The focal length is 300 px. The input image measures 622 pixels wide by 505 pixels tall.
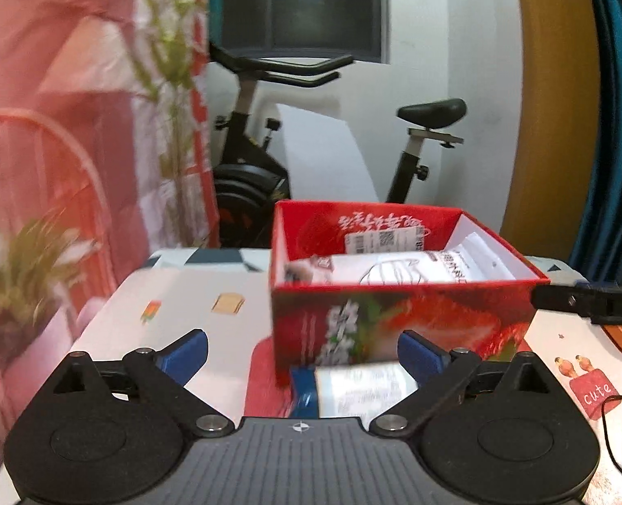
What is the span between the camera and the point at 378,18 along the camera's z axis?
42.37 inches

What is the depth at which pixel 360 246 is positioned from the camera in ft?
1.580

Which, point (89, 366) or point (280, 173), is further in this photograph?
point (280, 173)

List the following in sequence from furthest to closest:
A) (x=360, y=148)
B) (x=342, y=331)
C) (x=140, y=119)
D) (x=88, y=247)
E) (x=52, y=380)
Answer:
(x=360, y=148) > (x=140, y=119) > (x=88, y=247) > (x=342, y=331) > (x=52, y=380)

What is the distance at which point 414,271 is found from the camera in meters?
0.363

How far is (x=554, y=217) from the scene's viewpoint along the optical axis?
71.8 centimetres

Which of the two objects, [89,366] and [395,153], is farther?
[395,153]

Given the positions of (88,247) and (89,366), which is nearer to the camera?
(89,366)

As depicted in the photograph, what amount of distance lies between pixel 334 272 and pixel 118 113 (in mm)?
426

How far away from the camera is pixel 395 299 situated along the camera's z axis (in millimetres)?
259

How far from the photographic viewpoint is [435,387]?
2.90 inches

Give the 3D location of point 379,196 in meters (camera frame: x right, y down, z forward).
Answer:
(0.295, -0.243, 1.276)

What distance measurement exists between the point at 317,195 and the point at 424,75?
0.760 meters

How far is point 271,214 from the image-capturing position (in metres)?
1.030

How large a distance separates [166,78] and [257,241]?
65.5 cm

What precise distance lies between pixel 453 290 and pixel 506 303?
3.12 inches

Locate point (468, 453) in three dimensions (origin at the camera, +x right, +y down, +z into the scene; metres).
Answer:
(0.032, 0.040, 0.045)

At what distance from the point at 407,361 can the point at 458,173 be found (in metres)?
1.183

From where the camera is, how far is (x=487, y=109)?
839 mm

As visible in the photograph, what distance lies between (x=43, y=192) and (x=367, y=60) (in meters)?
1.268

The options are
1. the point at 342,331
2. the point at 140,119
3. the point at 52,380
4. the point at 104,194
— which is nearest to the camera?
the point at 52,380

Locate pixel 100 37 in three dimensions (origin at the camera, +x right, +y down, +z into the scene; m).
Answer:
(-0.306, -0.323, 0.282)

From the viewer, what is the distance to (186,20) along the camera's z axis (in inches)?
21.21
